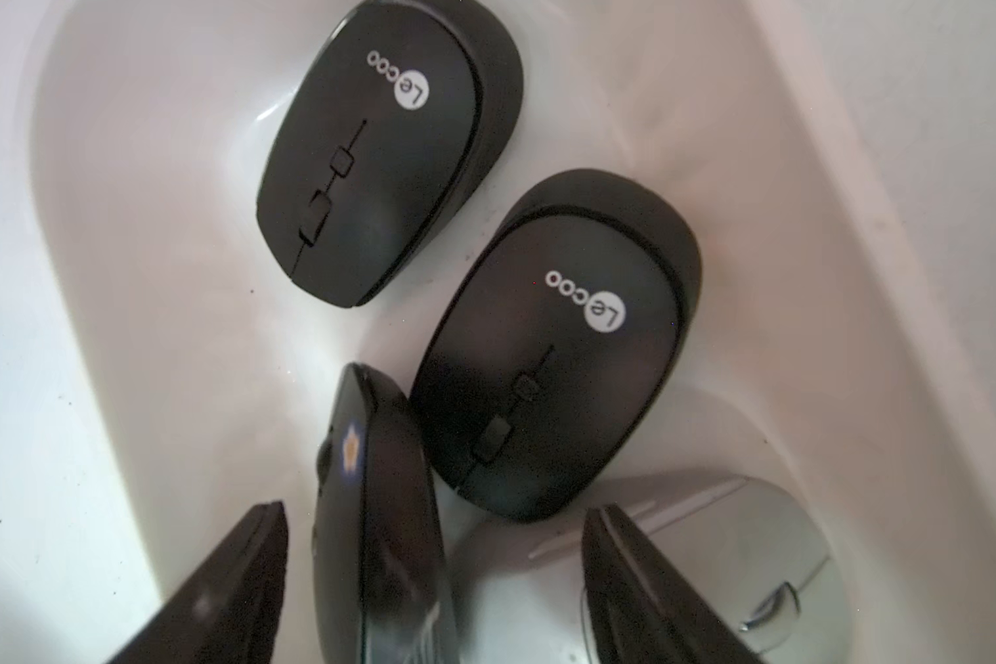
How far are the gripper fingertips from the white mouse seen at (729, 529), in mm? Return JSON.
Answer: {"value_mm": 69}
